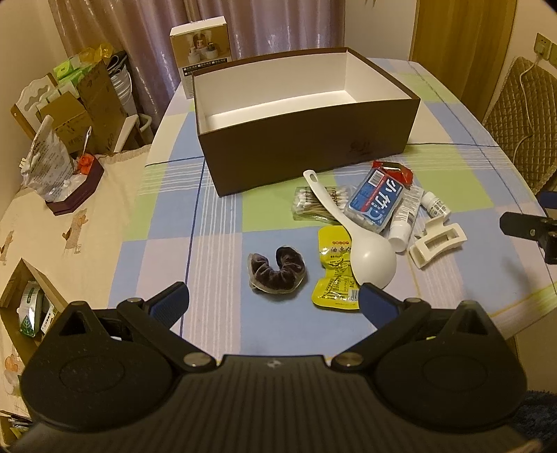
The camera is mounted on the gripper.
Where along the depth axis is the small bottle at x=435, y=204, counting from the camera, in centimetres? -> Depth: 32.2 cm.
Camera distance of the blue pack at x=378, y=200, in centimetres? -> About 31.3 cm.
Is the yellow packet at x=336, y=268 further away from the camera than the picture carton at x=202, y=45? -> no
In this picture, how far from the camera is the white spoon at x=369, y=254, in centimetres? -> About 27.5 cm.
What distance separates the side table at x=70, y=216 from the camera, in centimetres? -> Around 77.6 cm.
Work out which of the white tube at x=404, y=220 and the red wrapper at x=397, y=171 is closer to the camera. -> The white tube sits closer.
